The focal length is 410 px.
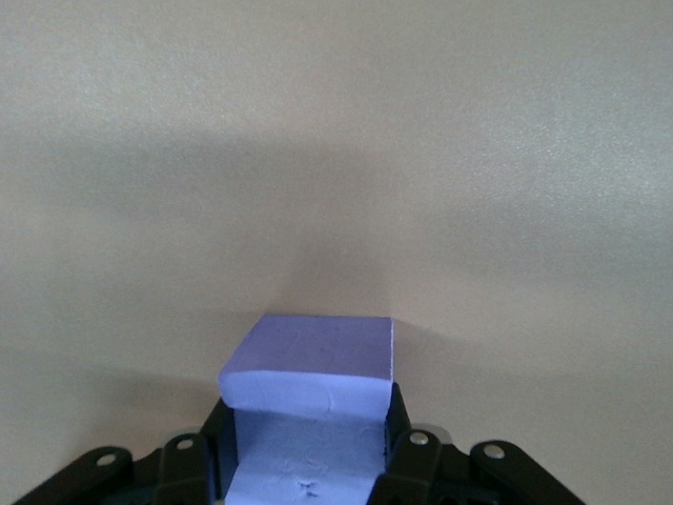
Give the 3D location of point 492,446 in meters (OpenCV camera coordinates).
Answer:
(0.041, 0.051, 0.107)

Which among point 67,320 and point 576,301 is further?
point 67,320

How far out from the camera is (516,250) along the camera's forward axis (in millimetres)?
170

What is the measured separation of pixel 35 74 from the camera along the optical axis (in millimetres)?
175

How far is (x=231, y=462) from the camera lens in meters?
0.131

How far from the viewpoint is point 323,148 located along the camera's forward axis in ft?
0.556

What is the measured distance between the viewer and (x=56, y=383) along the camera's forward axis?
0.207 meters

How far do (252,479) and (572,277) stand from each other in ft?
0.483

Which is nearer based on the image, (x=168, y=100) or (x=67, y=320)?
(x=168, y=100)

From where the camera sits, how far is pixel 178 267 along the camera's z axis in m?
0.187

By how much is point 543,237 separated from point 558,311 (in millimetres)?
34

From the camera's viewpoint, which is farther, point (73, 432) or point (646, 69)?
point (73, 432)

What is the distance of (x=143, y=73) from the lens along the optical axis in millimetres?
170

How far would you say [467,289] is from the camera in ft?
0.577

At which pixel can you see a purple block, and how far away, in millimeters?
(310, 362), 137 millimeters

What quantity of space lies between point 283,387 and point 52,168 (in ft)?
0.489

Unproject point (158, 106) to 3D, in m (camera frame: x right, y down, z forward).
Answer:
(-0.077, -0.063, 0.173)

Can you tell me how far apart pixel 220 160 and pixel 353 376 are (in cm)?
10.7
